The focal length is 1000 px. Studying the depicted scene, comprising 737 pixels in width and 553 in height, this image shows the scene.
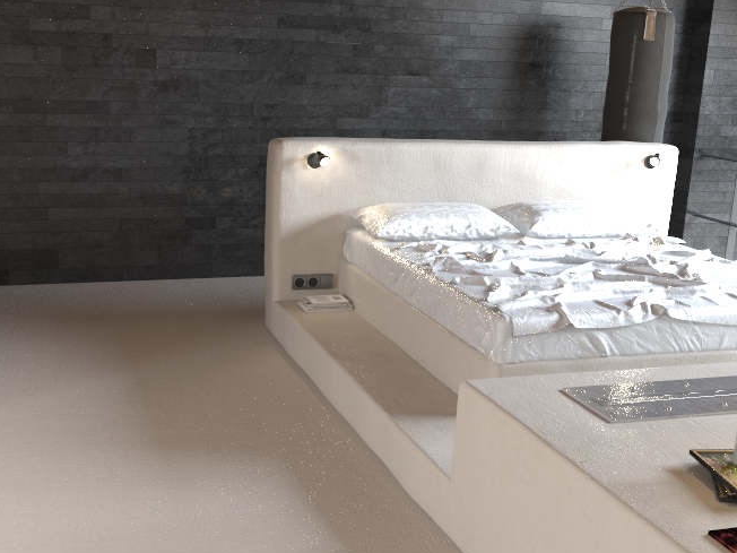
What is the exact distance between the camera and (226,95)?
6.81 m

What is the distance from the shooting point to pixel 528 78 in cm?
760

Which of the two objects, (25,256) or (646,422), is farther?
(25,256)

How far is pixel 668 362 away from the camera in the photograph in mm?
4280

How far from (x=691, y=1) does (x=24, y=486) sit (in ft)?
21.1

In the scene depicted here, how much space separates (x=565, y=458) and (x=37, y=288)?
4.66 metres

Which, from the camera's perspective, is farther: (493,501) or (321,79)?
(321,79)

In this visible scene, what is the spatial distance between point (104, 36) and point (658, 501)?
5.06 m

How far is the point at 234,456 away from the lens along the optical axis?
4058mm

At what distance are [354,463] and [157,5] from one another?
3.75 m

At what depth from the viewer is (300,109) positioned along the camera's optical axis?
7016mm

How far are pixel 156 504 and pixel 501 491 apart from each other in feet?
4.23

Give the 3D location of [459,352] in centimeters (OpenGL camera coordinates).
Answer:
(39, -32, -430)

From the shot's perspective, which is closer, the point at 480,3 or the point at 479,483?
the point at 479,483

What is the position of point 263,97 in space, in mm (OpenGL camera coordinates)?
(-721, 1228, -6906)

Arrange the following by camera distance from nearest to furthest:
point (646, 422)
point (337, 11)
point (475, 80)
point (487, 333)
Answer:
point (646, 422) < point (487, 333) < point (337, 11) < point (475, 80)

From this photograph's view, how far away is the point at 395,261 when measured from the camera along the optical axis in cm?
504

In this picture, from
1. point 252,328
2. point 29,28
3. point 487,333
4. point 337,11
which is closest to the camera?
point 487,333

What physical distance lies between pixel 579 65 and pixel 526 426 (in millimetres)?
5307

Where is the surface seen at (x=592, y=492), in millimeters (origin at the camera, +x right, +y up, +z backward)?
(581, -560, -2616)

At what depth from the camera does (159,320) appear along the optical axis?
234 inches

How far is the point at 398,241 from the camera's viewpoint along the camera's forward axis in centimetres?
541

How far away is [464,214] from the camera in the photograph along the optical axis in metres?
5.53
